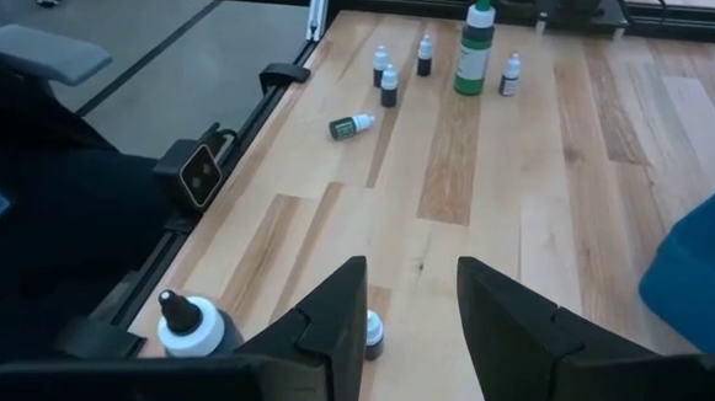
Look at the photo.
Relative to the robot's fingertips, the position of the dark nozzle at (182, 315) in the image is lower.
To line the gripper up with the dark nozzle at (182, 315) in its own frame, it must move 0.05 m down.
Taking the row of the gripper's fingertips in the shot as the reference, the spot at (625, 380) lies below it.
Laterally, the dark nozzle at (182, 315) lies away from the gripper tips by 0.10 m left.
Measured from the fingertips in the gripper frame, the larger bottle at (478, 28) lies 0.10 m right, 0.08 m up and 0.36 m forward.
